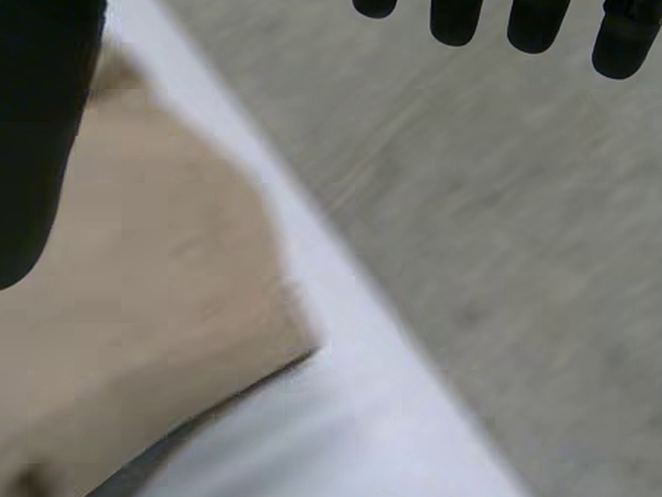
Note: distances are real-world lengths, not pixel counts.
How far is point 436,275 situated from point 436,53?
0.23 m

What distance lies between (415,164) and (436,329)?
17.8cm

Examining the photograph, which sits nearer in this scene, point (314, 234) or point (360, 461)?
point (360, 461)

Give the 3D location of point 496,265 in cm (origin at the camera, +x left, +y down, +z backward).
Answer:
(-16.7, 1.7, -57.6)

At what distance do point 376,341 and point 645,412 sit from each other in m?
0.26

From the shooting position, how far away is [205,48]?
77.0cm

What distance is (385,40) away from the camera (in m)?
0.63

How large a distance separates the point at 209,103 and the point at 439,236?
33.0cm

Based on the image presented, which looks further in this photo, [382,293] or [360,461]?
[382,293]

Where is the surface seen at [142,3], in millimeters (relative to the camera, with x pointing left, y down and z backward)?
(249, -324, -766)

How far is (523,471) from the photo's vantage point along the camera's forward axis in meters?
0.57

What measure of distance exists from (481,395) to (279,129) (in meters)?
0.39

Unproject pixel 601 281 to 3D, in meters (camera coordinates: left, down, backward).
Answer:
(-0.250, 0.030, -0.523)

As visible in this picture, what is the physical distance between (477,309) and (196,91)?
1.390ft

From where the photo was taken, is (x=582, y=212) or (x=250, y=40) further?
(x=250, y=40)

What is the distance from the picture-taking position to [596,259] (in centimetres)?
52.5

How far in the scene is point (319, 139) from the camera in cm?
68.2

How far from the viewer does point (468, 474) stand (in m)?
0.53

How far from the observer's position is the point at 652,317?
0.50 m

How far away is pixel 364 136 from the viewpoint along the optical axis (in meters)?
0.65

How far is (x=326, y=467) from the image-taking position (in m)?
0.42
